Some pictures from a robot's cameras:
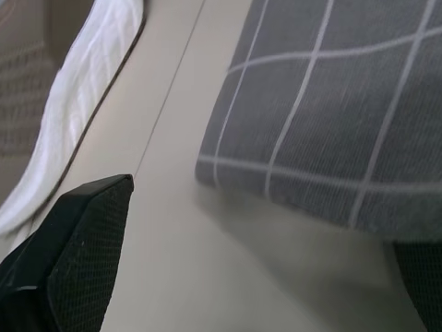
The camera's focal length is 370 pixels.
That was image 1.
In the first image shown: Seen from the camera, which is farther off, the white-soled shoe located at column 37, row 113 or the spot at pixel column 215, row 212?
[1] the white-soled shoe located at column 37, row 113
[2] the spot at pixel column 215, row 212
[1]
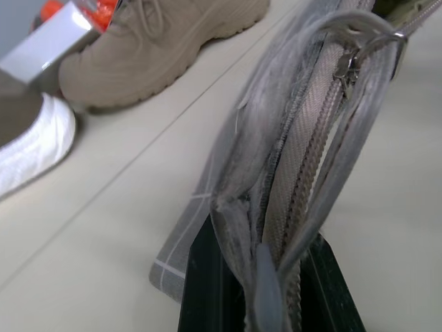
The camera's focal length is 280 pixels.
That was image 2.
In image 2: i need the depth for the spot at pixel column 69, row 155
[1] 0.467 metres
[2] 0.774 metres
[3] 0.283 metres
[3]
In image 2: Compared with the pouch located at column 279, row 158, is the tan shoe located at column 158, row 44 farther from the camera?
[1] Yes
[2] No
[1]
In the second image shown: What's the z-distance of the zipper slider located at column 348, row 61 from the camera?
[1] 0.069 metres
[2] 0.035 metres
[1]
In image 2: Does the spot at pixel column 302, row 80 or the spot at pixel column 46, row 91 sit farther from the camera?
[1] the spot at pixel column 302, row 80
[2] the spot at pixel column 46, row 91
[2]
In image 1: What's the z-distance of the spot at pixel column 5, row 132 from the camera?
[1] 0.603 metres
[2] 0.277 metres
[2]
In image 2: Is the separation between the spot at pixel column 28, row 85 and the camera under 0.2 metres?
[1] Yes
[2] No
[2]
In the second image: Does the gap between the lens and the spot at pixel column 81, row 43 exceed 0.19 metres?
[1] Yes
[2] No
[1]
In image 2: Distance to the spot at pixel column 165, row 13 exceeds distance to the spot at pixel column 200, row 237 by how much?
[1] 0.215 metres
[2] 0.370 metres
[1]
